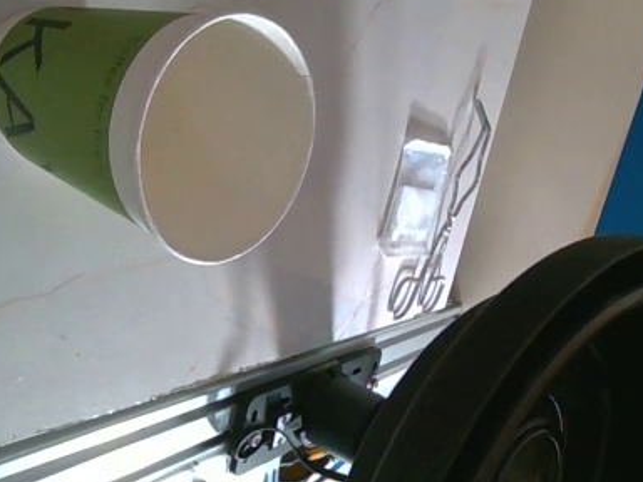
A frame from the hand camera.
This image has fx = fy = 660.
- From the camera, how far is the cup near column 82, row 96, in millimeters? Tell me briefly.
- 221 mm.
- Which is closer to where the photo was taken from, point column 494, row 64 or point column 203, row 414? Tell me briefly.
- Going with point column 203, row 414.
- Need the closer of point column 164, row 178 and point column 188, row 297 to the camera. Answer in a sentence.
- Point column 164, row 178 sits closer.
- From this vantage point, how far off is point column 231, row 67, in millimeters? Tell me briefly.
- 266 mm or so.
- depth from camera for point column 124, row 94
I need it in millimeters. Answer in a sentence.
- I'd say 207 mm.
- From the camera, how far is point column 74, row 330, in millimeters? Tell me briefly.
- Somewhere near 341 mm.
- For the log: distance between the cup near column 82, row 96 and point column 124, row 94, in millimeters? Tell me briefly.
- Roughly 22 mm.
